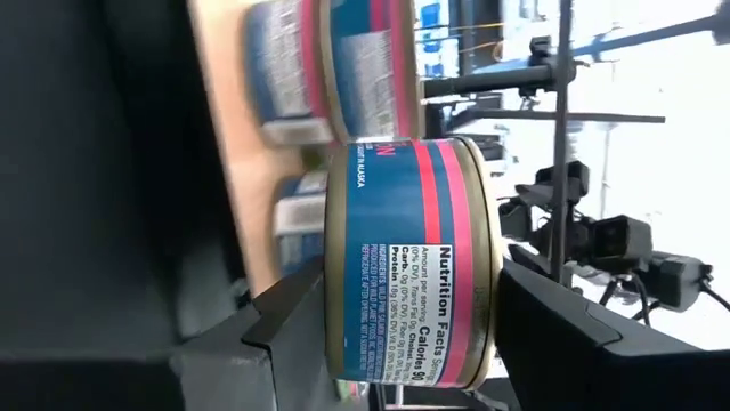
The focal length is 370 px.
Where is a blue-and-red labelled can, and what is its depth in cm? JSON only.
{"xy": [414, 239], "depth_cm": 9.1}
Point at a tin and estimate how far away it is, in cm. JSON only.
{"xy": [288, 51], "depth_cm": 16.8}
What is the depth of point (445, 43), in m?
2.962
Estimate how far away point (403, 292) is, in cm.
9.1
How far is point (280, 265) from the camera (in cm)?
19.4
